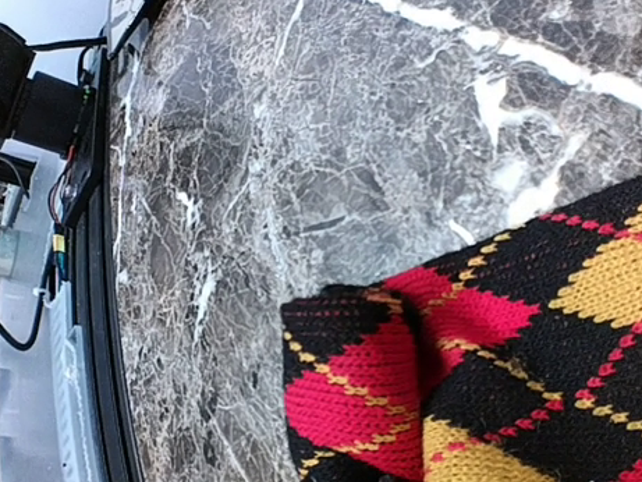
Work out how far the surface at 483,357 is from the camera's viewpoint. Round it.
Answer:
Approx. 8 cm
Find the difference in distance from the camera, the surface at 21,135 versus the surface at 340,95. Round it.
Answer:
Approx. 19 cm
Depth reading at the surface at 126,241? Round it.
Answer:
Approx. 25 cm
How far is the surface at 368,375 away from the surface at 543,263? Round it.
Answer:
Approx. 4 cm
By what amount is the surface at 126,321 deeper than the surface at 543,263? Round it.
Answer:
Approx. 15 cm
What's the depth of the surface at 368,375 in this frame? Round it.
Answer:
Approx. 8 cm
